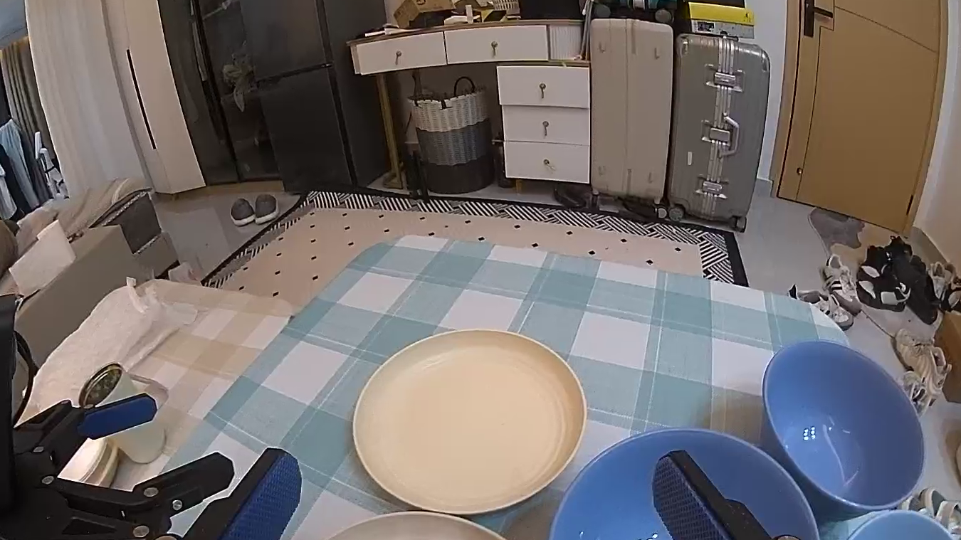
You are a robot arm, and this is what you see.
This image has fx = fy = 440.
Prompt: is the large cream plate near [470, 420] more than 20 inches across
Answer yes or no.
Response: no

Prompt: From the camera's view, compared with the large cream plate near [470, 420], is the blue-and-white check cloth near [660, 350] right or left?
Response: right

